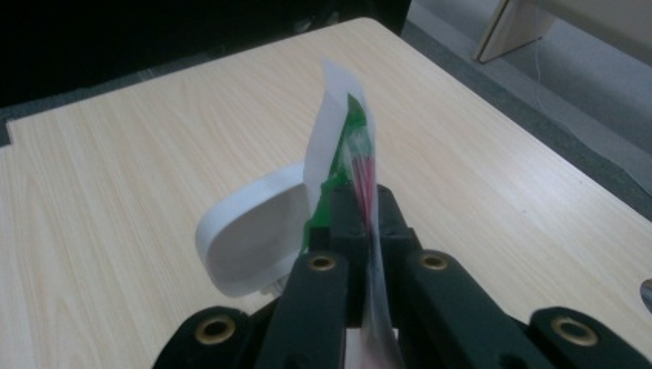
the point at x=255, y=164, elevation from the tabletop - 0.0 centimeters.
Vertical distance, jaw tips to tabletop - 19.9 centimeters.
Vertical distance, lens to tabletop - 29.3 centimeters.
